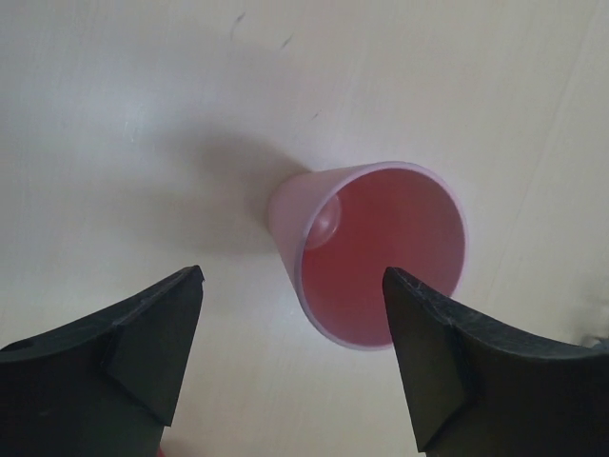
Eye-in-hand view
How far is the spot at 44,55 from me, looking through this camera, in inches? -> 8.5 in
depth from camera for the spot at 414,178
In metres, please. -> 0.174 m
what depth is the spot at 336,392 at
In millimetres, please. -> 329 mm
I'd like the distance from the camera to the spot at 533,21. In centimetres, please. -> 30.9 cm
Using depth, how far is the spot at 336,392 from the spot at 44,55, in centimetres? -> 32.5 cm
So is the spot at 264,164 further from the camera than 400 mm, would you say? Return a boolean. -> false
